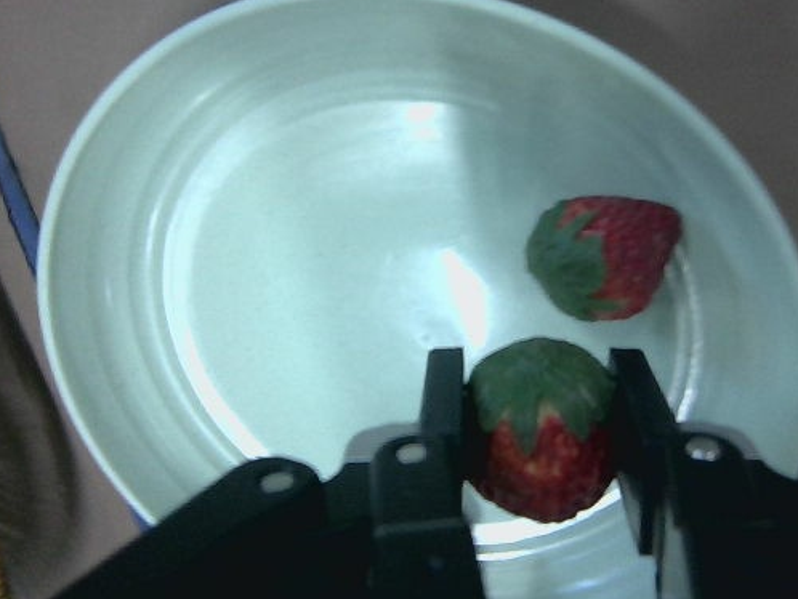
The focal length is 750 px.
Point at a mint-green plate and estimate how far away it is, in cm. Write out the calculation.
Location: (297, 202)
Opposite edges: (40, 266), (777, 210)
Apparent span = √((777 − 40)² + (266 − 210)²) = 739 px
Real span ≈ 17.9 cm
Distance from the camera = focal length × real span / apparent span = 750 × 17.9 / 739 = 18.2 cm
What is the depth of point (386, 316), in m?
0.211
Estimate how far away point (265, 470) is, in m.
0.108
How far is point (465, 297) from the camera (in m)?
0.206
